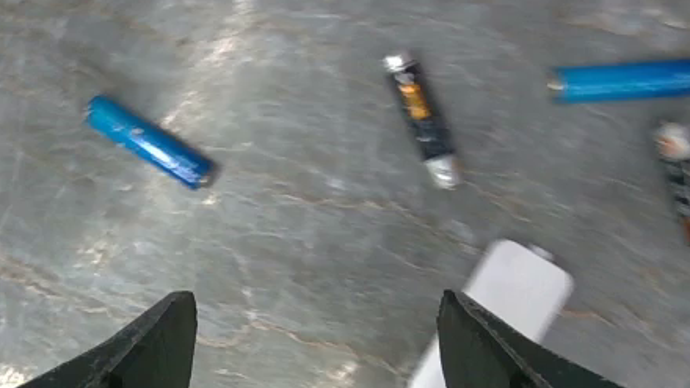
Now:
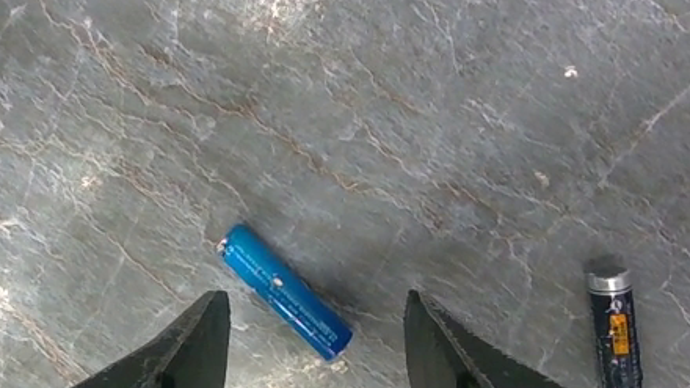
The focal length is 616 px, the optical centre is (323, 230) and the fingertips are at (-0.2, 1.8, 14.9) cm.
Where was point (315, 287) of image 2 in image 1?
[172, 135]
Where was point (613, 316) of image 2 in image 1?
[402, 87]
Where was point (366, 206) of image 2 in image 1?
[195, 57]
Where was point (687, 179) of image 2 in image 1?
out of view
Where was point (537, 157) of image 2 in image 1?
out of view
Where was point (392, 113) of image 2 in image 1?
out of view
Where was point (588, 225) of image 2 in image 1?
[375, 25]
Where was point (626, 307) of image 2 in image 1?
[412, 78]
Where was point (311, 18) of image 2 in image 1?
out of view
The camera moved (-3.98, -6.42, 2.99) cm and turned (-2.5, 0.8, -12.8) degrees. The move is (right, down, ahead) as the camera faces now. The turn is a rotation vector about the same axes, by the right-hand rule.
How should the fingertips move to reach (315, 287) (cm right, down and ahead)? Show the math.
In image 1: (172, 135)
Lens distortion: small
With the camera's turn undone = (172, 135) rotated by (2.5, -0.8, 12.8) degrees = (190, 75)
Parallax in y = 75 - 287 = -212 px
Pixels from centre = 75 - 230 = -155 px
Depth = (focal length · move down - pixels from centre · move ahead) / parallax = (616 · (-6.42) - (-155) · 2.99) / (-212) = (-3954.72 - (-463.45)) / (-212) = -3491.27 / (-212) = 16.5 cm
Right of the camera = (x - centre x) · depth / focal length = (315 - 323) · 16.5 / 616 = -0.2 cm
Down from the camera = (y - centre y) · depth / focal length = (287 - 230) · 16.5 / 616 = 1.5 cm
From the fingertips = (right, down, depth) - fingertips = (-0.2, 1.5, 16.5) - (-0.2, 1.8, 14.9) = (0.0, -0.3, 1.6) cm
Between the fingers? maybe
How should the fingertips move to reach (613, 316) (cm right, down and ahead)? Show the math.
In image 1: (402, 87)
Lens distortion: small
With the camera's turn undone = (402, 87) rotated by (2.5, -0.8, 12.8) degrees = (427, 79)
Parallax in y = 79 - 316 = -237 px
Pixels from centre = 79 - 230 = -151 px
Depth = (focal length · move down - pixels from centre · move ahead) / parallax = (616 · (-6.42) - (-151) · 2.99) / (-237) = (-3954.72 - (-451.49)) / (-237) = -3503.23 / (-237) = 14.8 cm
Right of the camera = (x - centre x) · depth / focal length = (613 - 323) · 14.8 / 616 = 7.0 cm
Down from the camera = (y - centre y) · depth / focal length = (316 - 230) · 14.8 / 616 = 2.1 cm
From the fingertips = (right, down, depth) - fingertips = (7.0, 2.1, 14.8) - (-0.2, 1.8, 14.9) = (7.2, 0.3, -0.1) cm
Between the fingers? no
